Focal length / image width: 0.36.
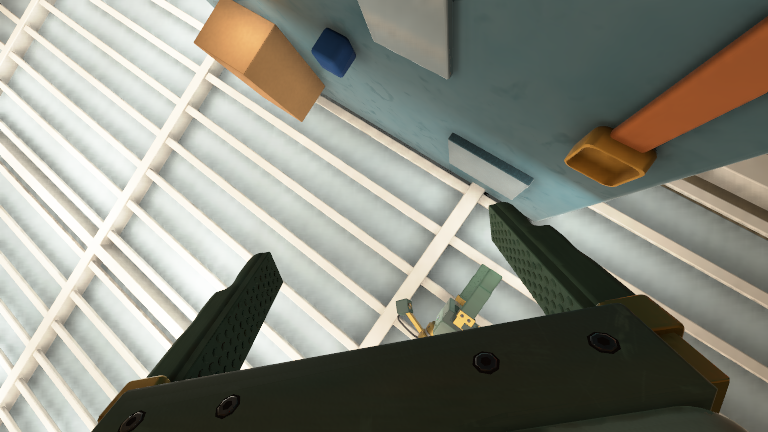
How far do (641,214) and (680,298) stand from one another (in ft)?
0.515

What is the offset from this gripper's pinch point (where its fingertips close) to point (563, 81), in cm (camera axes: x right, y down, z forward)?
(11.6, -10.1, 3.7)

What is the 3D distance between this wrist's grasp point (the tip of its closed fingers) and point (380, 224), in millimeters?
509

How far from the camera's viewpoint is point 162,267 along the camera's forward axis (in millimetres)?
786

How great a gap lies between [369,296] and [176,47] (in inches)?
35.04

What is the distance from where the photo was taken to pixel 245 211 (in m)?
0.745

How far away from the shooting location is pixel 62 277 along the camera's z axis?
82.8cm

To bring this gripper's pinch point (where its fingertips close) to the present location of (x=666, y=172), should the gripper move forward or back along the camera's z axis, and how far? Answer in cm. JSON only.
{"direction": "forward", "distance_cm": 5.6}

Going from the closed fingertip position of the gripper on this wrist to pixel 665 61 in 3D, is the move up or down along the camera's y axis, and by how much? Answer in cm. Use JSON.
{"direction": "up", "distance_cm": 8.7}

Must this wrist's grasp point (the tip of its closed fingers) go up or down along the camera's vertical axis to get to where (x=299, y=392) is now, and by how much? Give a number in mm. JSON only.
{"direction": "down", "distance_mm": 19}

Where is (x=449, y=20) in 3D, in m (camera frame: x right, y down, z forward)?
(0.043, -0.128, 0.195)

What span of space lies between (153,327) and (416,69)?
0.859m

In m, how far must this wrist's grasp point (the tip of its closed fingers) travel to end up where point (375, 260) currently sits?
0.511

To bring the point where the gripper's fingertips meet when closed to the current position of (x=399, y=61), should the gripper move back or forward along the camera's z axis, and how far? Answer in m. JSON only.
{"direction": "forward", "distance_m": 0.154}

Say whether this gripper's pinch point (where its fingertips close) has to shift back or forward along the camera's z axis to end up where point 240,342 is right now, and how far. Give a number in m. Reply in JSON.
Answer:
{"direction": "back", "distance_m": 0.038}

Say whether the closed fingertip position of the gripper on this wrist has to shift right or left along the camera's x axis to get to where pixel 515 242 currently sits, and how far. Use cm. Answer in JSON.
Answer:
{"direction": "right", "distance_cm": 5.2}

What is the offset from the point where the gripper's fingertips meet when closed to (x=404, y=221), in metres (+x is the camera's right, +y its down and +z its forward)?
(0.047, -0.003, 0.498)

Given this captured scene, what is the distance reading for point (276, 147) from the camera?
742 mm

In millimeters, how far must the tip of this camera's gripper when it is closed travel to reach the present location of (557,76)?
157

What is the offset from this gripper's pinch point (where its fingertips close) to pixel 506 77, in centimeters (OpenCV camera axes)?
(9.3, -11.8, 6.9)
